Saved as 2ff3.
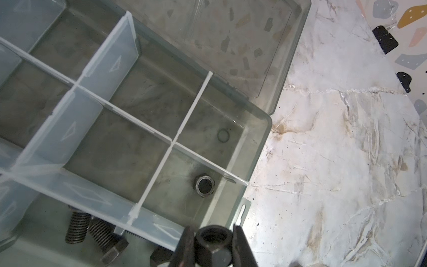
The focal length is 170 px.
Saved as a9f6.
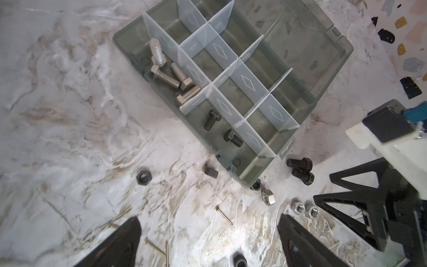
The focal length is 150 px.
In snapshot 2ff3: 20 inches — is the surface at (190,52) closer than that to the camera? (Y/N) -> Y
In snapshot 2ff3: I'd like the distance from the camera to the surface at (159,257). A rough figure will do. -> Maybe 6 inches.
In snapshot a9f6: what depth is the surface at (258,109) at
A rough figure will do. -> The surface at (258,109) sits about 12 inches away.
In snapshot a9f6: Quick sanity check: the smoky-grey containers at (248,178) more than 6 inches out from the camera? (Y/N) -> Y
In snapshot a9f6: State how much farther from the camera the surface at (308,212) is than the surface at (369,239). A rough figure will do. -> 4 inches behind.
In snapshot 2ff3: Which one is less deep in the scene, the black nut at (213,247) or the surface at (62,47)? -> The black nut at (213,247) is the nearer one.
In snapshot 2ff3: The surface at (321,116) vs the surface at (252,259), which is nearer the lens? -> The surface at (252,259), I think.
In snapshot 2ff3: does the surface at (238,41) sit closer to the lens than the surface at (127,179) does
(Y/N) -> N
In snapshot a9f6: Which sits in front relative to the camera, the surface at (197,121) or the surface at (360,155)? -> The surface at (197,121) is nearer the lens.
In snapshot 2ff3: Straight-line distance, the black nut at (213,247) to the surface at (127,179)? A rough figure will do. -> It comes to 5 inches.
